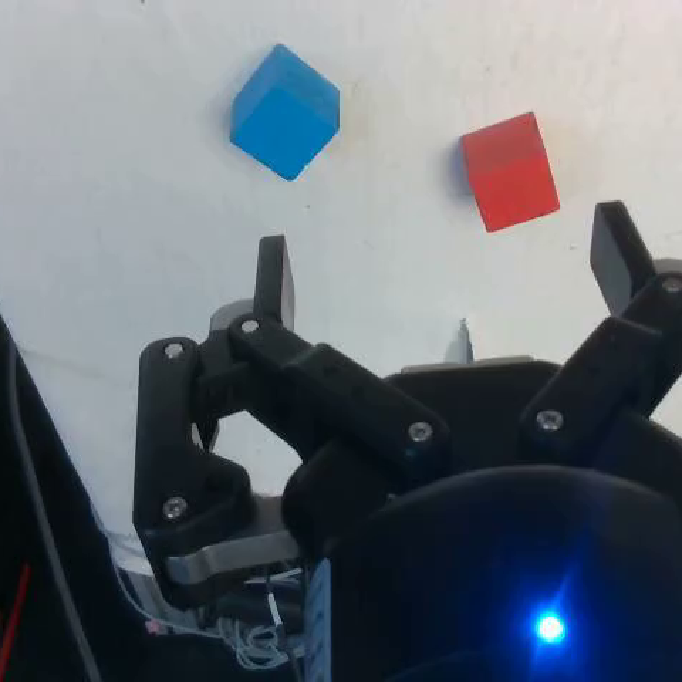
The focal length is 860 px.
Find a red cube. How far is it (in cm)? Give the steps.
Pixel: (509, 172)
Edges: (493, 125), (526, 219)
Apparent span = √((526 − 493)² + (219 − 125)²) = 100 px
Real span ≈ 6.6 cm
Distance from the camera = focal length × real span ÷ apparent span = 860 × 6.6 ÷ 100 = 56.8 cm
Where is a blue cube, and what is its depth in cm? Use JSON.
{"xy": [286, 111], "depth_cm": 51.5}
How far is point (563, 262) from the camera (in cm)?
65.7
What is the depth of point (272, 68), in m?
0.522
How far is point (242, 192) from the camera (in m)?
0.616
